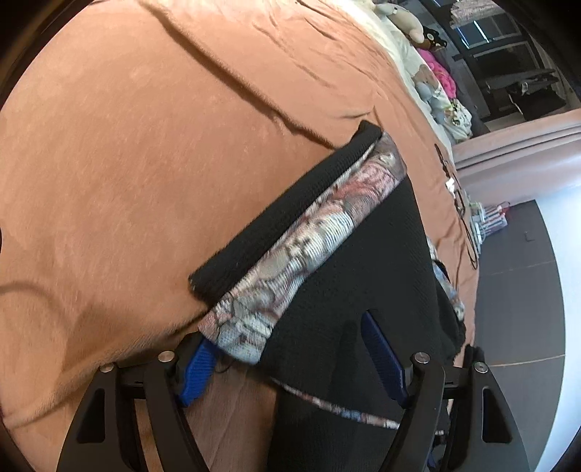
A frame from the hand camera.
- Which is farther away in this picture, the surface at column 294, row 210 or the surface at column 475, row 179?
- My answer is the surface at column 475, row 179.
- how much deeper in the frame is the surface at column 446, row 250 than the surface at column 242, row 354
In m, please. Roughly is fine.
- by 0.31 m
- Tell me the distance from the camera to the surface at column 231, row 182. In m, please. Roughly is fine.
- 0.12 m or so.
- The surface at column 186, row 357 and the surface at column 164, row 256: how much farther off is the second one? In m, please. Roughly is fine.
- Just about 0.02 m.
